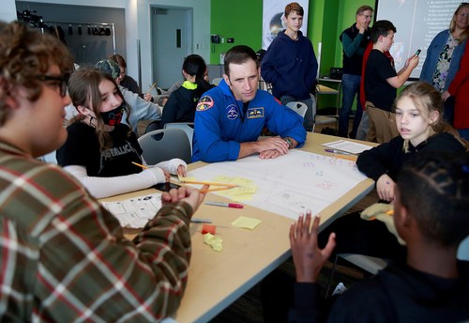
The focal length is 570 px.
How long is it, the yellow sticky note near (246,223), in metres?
0.088 metres

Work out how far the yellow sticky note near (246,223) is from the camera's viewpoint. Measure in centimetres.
178.3 centimetres

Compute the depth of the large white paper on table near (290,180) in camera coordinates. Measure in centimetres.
215.9 centimetres

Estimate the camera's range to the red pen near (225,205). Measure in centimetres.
190.5 centimetres

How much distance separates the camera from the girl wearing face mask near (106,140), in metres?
2.193 metres

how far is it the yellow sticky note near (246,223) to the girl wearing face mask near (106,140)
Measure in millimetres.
725 millimetres

